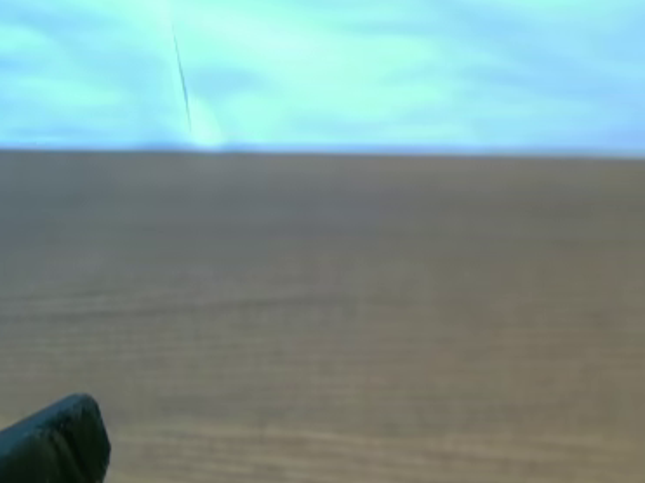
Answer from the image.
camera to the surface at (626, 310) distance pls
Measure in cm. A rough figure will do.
39 cm
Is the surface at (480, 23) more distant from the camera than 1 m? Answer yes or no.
no
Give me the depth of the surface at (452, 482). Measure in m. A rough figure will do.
0.28 m
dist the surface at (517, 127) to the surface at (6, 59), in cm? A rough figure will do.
55 cm
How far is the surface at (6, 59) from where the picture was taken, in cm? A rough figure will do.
64 cm
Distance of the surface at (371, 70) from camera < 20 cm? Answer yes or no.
no
